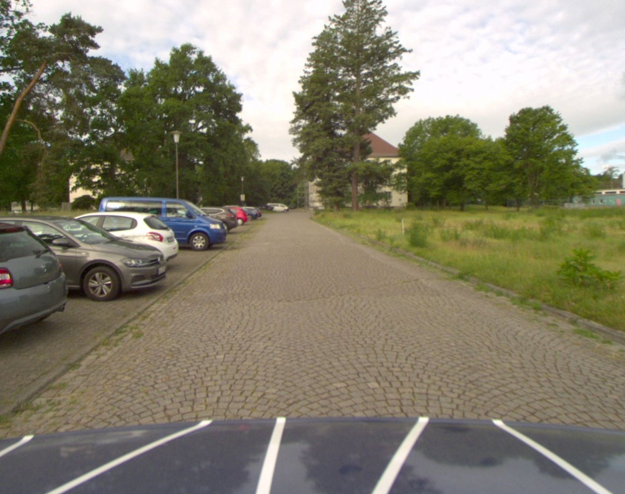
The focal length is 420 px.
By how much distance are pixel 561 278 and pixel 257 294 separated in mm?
5057

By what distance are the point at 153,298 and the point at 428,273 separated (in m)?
6.37

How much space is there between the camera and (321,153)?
53663mm

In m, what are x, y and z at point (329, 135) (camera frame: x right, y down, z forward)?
(2.09, -15.20, 56.24)

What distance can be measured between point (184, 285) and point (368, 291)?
4.18 metres

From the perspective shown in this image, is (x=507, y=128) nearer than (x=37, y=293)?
No

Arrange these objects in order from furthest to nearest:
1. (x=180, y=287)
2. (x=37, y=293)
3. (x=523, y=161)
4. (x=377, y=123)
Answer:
(x=377, y=123) > (x=523, y=161) > (x=180, y=287) > (x=37, y=293)

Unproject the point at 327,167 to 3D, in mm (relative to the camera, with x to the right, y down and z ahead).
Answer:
(1817, -10604, 55562)

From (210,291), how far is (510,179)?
4425 centimetres

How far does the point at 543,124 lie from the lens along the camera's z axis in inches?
1726

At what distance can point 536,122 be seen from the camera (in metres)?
47.9

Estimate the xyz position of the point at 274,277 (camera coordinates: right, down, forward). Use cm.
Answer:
(-92, 68, 981)

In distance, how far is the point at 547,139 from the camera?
46018 millimetres

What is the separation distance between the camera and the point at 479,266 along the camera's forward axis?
32.3 ft

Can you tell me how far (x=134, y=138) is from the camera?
53.4 m

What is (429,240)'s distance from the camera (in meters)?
14.8

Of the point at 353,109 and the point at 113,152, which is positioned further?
the point at 353,109

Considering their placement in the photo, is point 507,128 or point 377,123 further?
point 377,123

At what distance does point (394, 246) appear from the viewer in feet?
49.5

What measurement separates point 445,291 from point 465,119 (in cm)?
7841

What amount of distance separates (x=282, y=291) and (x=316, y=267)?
3.03 meters

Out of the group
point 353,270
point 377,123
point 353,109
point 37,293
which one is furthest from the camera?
point 377,123

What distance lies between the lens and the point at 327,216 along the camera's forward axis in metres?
41.4
